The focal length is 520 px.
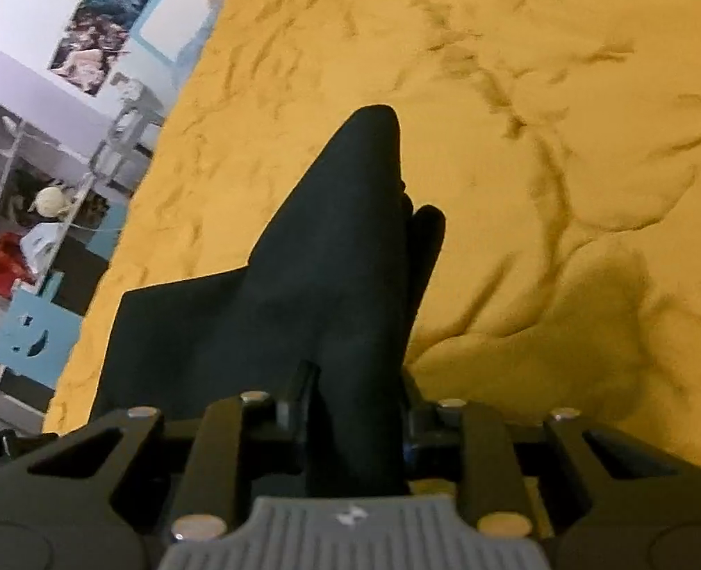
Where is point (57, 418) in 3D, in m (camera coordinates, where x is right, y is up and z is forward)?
(-0.642, -0.302, 0.983)

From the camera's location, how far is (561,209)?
0.268 meters

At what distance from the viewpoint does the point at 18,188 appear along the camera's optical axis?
107.23 inches

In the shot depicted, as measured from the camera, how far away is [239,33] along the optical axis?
4.252 ft

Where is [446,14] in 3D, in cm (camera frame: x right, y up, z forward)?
(10.9, 30.4, 52.3)

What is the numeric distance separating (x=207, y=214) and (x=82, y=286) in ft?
6.166

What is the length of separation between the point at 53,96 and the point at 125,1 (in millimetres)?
660

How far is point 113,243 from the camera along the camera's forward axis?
232.8 cm

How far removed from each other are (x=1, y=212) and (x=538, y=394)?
3.514 meters

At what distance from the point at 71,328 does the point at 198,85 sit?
1.363 metres

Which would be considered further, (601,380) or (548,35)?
(548,35)

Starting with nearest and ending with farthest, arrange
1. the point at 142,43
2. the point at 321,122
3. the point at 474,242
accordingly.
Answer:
the point at 474,242 < the point at 321,122 < the point at 142,43

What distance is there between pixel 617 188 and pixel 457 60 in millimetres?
268

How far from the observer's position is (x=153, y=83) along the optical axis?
2125mm

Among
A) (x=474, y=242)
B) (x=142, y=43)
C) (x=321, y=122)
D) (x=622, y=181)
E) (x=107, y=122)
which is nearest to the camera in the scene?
(x=622, y=181)

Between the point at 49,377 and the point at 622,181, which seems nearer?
the point at 622,181

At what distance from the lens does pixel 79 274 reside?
2437mm

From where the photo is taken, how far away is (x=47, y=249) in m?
2.419

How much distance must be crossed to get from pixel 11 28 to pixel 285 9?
66.45 inches

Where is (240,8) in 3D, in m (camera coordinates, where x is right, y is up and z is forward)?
(-0.321, 0.794, 1.324)

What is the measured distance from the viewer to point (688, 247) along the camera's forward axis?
19.3 centimetres

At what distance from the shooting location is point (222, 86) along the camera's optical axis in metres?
1.271

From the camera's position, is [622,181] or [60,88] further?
[60,88]
